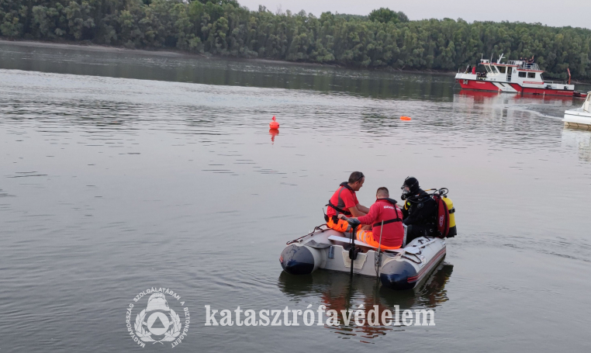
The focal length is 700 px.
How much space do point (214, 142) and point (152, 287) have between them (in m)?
16.1

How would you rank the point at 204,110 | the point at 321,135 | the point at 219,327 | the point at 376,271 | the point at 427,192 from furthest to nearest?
the point at 204,110 → the point at 321,135 → the point at 427,192 → the point at 376,271 → the point at 219,327

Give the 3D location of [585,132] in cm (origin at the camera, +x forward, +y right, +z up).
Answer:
(4321, 1774, 270)

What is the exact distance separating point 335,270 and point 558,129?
34.9 meters

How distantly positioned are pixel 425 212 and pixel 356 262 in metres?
2.19

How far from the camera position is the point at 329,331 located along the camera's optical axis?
10.4 metres

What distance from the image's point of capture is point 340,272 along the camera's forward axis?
1282 centimetres

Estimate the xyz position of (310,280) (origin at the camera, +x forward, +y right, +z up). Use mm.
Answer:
(12451, 269, -1856)

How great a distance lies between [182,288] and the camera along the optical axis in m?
11.5

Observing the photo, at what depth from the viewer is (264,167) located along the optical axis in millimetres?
22850

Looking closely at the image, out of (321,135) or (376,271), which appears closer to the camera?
(376,271)

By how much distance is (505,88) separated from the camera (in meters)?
80.6

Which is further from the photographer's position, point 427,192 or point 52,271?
point 427,192

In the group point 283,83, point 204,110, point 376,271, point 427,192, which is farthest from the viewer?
point 283,83

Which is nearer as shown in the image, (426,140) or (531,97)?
(426,140)

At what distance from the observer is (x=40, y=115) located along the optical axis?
3111 centimetres

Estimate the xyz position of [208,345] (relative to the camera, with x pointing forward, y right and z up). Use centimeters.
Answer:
(957, -120, -233)

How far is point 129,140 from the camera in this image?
26.1 m

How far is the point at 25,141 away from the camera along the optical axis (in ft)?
78.5

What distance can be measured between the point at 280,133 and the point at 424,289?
63.7 feet

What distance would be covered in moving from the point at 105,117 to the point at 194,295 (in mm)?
22840

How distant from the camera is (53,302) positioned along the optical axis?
34.3ft

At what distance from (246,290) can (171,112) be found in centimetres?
2627
